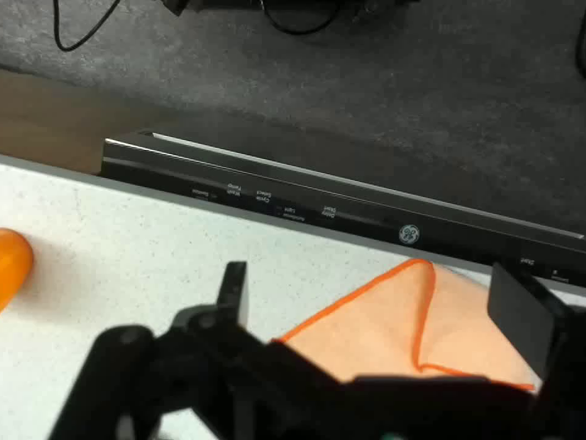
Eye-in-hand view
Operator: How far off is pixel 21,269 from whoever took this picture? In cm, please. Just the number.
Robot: 38
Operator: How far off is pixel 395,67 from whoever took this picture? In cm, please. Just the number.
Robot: 119
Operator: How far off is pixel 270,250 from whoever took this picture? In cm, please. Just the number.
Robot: 40
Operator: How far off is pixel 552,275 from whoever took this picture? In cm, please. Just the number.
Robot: 47
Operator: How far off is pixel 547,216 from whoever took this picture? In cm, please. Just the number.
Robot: 132
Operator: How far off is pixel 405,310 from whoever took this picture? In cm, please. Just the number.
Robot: 41
